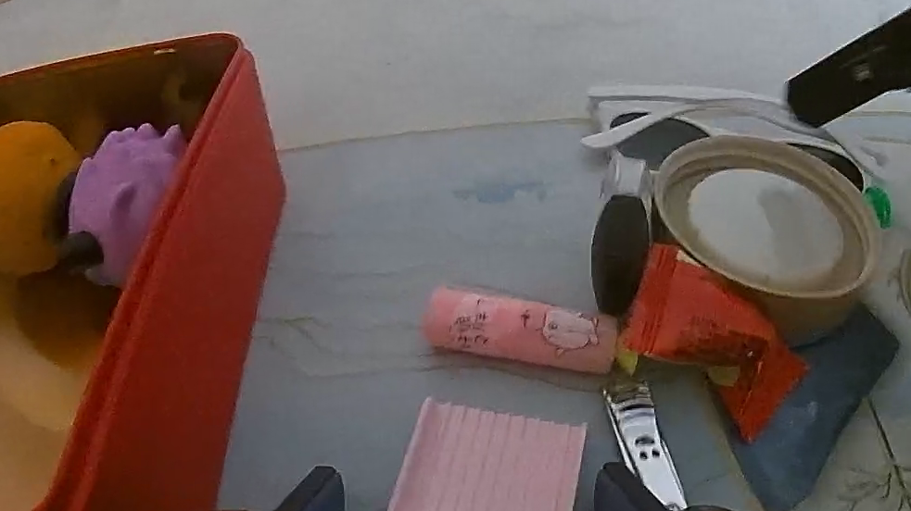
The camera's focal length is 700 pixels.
Vertically in the frame, which direction is the red box at pixel column 181, row 292 from the orange ball: down or up?

down

which way should the purple spiky toy move sideways to be horizontally centered in the image? one word please.

right

To be placed on the red box at pixel column 181, row 292, does the purple spiky toy have to go down or up in the frame?

down

which way does the nail clipper move in the image to get to the red snack packet, up or down?

up

Is the pink tube down or up from the nail clipper, going by the image?

up

Given that the nail clipper won't move, must the orange ball go left or right to reach it?

right

If the robot picked up the pink ridged tray at pixel column 488, row 482, would it need to carry it left or right to reach the purple spiky toy?

left

